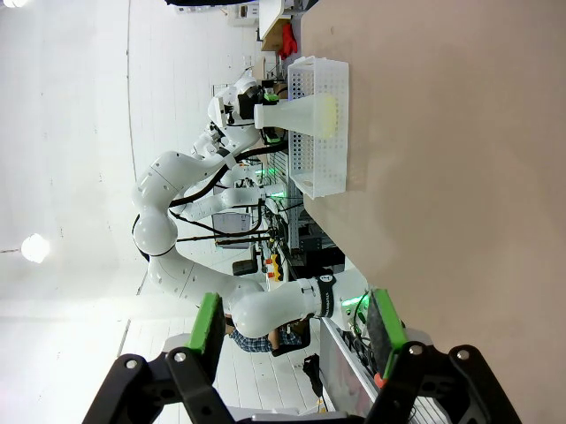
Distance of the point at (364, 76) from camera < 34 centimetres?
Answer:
nope
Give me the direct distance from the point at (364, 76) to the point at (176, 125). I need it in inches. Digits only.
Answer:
157.7
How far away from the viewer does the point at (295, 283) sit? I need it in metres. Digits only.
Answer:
0.885
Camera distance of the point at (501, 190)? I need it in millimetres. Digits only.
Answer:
265
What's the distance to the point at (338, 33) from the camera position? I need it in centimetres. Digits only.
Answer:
59.0
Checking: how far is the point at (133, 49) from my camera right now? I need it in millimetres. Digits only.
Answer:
3604
